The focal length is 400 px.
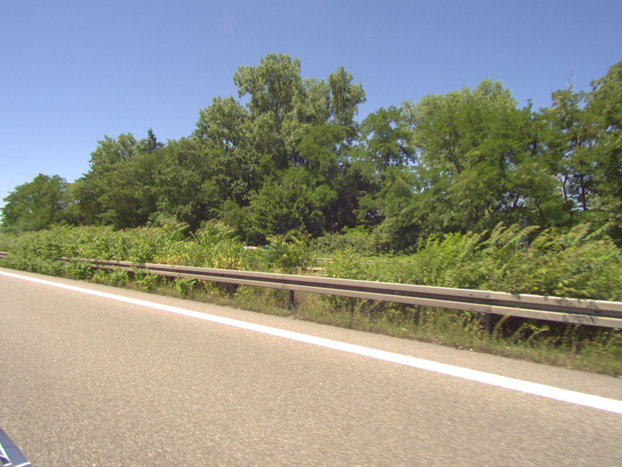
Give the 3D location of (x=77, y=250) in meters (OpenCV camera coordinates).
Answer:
(-9.69, 0.70, 16.23)

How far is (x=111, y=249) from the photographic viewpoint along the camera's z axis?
13.3 meters

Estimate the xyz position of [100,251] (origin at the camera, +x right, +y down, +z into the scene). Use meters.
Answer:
(-7.79, 0.63, 14.45)

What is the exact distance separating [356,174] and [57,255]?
1198 inches

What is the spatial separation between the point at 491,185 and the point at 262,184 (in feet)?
98.4

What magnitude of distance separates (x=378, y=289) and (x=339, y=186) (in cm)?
4072

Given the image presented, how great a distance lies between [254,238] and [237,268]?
35386mm

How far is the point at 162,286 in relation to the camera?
478 inches

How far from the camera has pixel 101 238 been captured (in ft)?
50.7

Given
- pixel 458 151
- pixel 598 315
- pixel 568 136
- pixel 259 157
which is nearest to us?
pixel 598 315

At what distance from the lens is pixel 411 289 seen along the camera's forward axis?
6146 mm

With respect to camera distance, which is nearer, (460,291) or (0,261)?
(460,291)

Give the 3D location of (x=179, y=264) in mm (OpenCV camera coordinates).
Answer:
(-3620, 825, 10770)

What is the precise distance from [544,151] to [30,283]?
38.1m

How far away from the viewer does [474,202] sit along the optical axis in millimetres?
27906

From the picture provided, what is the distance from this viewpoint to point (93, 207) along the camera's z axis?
2876 inches

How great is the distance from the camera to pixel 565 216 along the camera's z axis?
2585 centimetres

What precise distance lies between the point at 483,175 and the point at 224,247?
22825 mm

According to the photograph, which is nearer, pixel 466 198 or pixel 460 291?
pixel 460 291

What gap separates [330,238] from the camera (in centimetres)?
3994

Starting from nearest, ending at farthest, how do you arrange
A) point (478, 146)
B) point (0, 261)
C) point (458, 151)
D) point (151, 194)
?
point (0, 261) < point (478, 146) < point (458, 151) < point (151, 194)

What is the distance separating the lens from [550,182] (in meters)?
26.1

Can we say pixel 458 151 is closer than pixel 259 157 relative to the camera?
Yes
